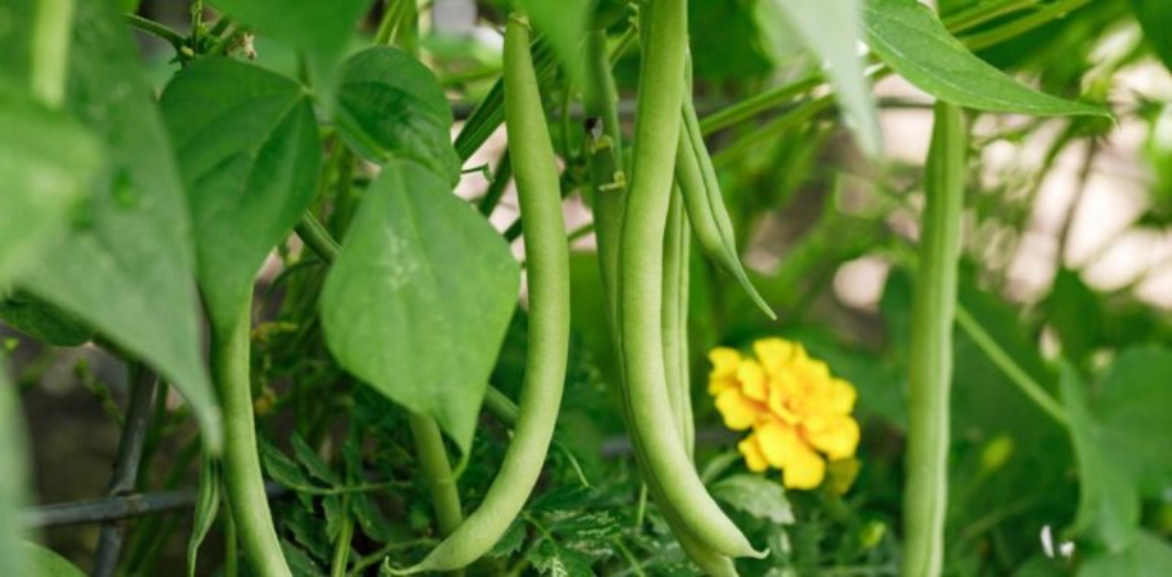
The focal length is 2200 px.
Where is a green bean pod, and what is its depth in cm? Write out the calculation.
Position in the image: (678, 319)
Edges: (675, 191), (690, 457)
Size in the image = sqrt((690 - 675)^2 + (457 - 191)^2) = 266 px
Physical size ≈ 6.8 cm
Distance = focal length * physical size / size in the image = 2200 * 6.8 / 266 = 56.2 cm
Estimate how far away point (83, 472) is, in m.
0.81
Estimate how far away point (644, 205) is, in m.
0.52
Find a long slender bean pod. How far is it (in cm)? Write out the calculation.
Position in the image: (603, 165)
Edges: (597, 31), (615, 345)
Size in the image = sqrt((615 - 597)^2 + (345 - 31)^2) = 315 px
Physical size ≈ 8.3 cm
Distance = focal length * physical size / size in the image = 2200 * 8.3 / 315 = 58.0 cm
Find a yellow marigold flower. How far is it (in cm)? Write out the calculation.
Position in the image: (785, 409)
Edges: (716, 348), (838, 460)
Size in the image = sqrt((838 - 716)^2 + (460 - 348)^2) = 166 px
Physical size ≈ 5.2 cm
Distance = focal length * physical size / size in the image = 2200 * 5.2 / 166 = 68.9 cm
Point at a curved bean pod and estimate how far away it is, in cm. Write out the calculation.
Position in the image: (708, 205)
Edges: (684, 96), (772, 319)
Size in the image = sqrt((772 - 684)^2 + (319 - 96)^2) = 240 px
Physical size ≈ 5.9 cm
Distance = focal length * physical size / size in the image = 2200 * 5.9 / 240 = 54.1 cm
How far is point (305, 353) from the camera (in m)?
0.66
